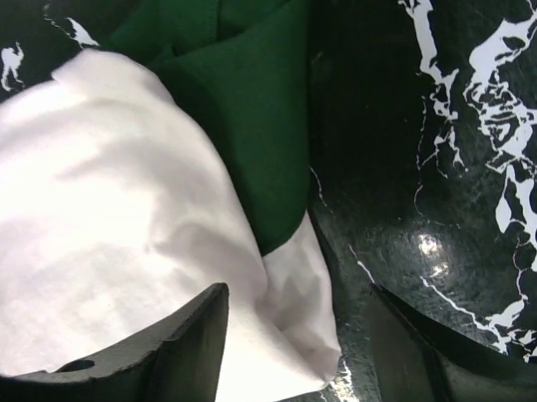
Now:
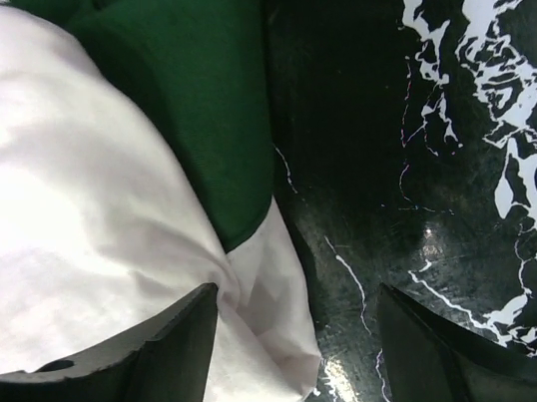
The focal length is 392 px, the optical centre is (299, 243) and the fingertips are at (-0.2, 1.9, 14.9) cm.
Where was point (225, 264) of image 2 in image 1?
[260, 265]
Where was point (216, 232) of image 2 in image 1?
[255, 237]
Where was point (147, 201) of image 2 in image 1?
[201, 208]
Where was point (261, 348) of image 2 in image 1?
[286, 341]
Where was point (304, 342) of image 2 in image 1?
[327, 337]
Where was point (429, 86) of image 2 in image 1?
[441, 120]
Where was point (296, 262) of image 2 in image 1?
[323, 265]
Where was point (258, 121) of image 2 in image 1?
[299, 146]
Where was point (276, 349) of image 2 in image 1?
[303, 341]
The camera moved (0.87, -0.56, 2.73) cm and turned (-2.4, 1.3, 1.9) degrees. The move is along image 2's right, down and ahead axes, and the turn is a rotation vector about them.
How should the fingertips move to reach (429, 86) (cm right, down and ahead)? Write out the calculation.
Same point in image 1: (441, 120)
Lens distortion: small, but the parallax is too slight for a reliable depth
Estimated depth ≈ 13.5 cm
Right of the camera = (x - centre x) × depth / focal length = (429 - 299) × 13.5 / 392 = 4.5 cm
Down from the camera = (y - centre y) × depth / focal length = (86 - 243) × 13.5 / 392 = -5.4 cm
From the fingertips = (right, down, depth) - fingertips = (4.5, -5.4, 13.5) - (-0.2, 1.9, 14.9) = (4.7, -7.3, -1.4) cm
Would the fingertips close on that exact spot? no
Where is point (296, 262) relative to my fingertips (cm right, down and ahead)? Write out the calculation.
Same point in image 1: (323, 265)
Lens distortion: small
Without the rotation = (323, 265) rotated by (2.4, -1.3, -1.9) degrees = (314, 248)
Parallax in x = 314 - 296 = 18 px
Pixels from centre = 314 - 299 = 15 px
Depth = (focal length × move right - pixels from centre × move ahead) / parallax = (392 × 0.87 - 15 × 2.73) / 18 = (341.04 - 40.95) / 18 = 300.09 / 18 = 16.7 cm
Right of the camera = (x - centre x) × depth / focal length = (296 - 299) × 16.7 / 392 = -0.1 cm
Down from the camera = (y - centre y) × depth / focal length = (262 - 243) × 16.7 / 392 = 0.8 cm
From the fingertips = (right, down, depth) - fingertips = (-0.1, 0.8, 16.7) - (-0.2, 1.9, 14.9) = (0.1, -1.1, 1.8) cm
Would the fingertips close on that exact spot? no
